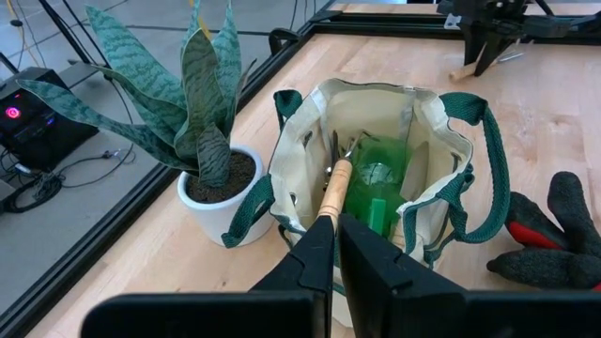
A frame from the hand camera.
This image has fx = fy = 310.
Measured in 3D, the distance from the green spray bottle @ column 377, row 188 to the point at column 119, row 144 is 2.317 metres.
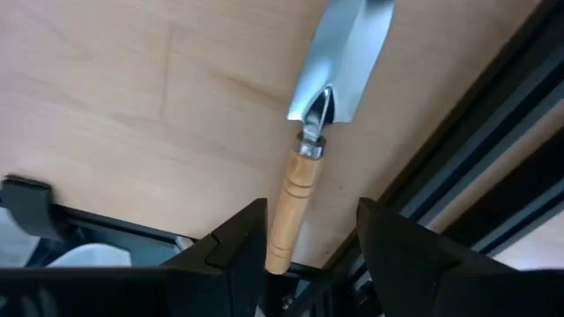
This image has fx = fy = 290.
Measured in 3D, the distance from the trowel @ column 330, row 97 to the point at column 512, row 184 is 0.118 metres.
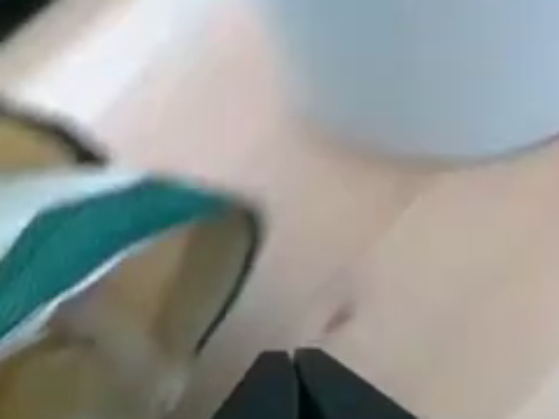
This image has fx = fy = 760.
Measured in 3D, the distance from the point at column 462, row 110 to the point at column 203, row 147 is 0.072 metres.
